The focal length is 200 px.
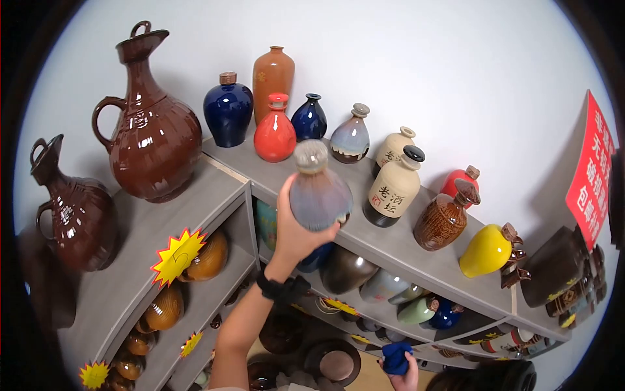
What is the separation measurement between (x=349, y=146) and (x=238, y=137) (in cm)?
31.8

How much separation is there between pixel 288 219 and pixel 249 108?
351 millimetres

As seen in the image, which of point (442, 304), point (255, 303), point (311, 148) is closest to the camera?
point (311, 148)

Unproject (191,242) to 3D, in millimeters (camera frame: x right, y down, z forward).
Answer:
(-254, 86, 331)

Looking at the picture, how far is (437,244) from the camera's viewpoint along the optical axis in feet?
1.200

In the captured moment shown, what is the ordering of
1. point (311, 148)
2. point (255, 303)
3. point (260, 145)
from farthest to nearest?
point (260, 145)
point (255, 303)
point (311, 148)

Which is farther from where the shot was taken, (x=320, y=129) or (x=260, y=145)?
(x=320, y=129)

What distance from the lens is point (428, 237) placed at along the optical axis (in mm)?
366

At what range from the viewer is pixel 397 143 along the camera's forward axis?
43.8 centimetres

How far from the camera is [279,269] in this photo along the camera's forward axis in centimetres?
30.3

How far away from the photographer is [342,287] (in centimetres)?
61.5

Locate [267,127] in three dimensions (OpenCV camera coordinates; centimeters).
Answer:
(-12.6, -17.1, 44.6)

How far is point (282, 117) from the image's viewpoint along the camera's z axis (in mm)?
441

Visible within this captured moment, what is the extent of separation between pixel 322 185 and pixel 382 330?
0.947 m

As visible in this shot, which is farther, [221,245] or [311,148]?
[221,245]

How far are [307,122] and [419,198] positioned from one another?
375 mm

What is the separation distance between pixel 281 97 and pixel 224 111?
0.543 feet

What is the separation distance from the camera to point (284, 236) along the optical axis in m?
0.305

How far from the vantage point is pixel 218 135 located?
0.492 metres

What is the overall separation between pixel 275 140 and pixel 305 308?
929 millimetres

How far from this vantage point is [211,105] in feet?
1.362

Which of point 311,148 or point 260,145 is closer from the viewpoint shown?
point 311,148

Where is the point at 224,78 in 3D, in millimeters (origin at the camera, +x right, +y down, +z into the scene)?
(-236, -297, 387)
